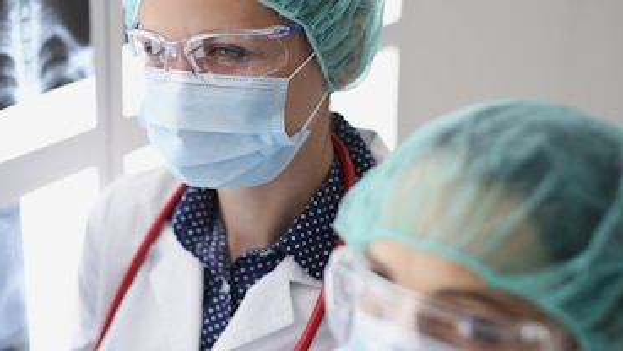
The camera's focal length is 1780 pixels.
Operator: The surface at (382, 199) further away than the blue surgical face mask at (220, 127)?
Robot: No
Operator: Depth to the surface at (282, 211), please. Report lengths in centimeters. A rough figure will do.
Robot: Close to 154 centimeters.
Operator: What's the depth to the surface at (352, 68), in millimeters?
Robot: Looks like 1546 millimeters.
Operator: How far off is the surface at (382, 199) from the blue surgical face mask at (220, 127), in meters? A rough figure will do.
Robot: Roughly 0.36 meters.
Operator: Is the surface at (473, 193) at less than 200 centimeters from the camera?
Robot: Yes
